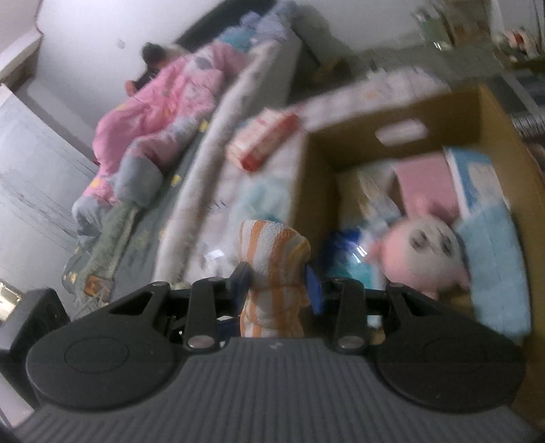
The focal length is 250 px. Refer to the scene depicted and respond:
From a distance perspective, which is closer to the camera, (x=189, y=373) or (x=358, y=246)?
(x=189, y=373)

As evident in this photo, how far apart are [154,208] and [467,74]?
1.536m

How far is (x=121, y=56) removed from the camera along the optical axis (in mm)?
1915

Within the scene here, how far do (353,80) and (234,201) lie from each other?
1222 mm

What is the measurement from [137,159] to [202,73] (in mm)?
543

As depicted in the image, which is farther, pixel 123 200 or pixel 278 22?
pixel 278 22

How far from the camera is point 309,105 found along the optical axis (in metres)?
0.639

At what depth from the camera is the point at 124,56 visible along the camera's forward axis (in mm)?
1908

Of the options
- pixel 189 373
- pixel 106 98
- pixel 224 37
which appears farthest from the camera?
pixel 106 98

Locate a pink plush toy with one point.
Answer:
(426, 252)

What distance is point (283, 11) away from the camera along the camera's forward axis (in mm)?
1281

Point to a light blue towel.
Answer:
(494, 269)

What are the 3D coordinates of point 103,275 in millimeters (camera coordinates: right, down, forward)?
(-594, 228, 696)

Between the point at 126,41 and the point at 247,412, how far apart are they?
2.815m

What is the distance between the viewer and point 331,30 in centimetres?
148.6

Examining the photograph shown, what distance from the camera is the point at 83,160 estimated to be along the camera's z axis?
235.7 centimetres

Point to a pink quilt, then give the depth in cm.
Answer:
[164, 112], 113.0 cm

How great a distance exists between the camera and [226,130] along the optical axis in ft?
2.530

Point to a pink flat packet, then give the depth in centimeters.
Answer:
(422, 184), 30.5 centimeters

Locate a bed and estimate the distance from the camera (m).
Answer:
[218, 177], 0.687 m

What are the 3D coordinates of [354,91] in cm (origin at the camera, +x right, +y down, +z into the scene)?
(18.9, -29.0, 55.8)

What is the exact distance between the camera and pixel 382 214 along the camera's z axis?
0.321 m

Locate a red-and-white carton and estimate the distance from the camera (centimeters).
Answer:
(262, 143), 59.4 centimeters
